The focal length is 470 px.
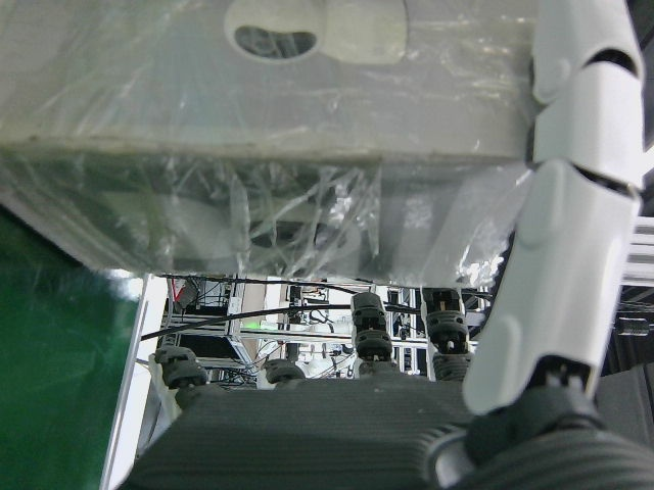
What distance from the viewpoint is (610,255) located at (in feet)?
0.27

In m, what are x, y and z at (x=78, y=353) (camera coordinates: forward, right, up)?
(0.193, -0.102, -0.043)

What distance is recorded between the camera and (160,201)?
113 millimetres

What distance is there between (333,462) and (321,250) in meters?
0.06

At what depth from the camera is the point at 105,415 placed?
226 mm

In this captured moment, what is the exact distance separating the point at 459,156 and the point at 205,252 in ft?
0.24

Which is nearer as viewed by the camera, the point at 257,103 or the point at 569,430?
the point at 569,430

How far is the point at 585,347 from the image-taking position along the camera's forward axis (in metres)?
0.08

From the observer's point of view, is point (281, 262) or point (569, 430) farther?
point (281, 262)

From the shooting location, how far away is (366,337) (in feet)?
0.73

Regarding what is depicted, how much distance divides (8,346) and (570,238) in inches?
6.20

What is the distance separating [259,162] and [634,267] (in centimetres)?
44.7

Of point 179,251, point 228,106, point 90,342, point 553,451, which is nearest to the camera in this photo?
point 553,451

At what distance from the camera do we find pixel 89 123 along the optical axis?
9.7 cm

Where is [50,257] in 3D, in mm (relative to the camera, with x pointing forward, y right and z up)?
(164, -96, -3)

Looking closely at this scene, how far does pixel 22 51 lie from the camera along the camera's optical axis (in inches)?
4.04

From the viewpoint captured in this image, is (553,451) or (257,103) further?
(257,103)

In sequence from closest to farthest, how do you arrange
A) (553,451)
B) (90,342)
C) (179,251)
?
(553,451) < (179,251) < (90,342)

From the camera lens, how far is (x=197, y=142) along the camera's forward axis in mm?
97

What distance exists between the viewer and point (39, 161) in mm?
99

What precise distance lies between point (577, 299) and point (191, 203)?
0.08m

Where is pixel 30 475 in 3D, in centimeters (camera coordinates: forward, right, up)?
(16.5, -10.5, -8.0)

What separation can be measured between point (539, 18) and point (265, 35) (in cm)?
6.0
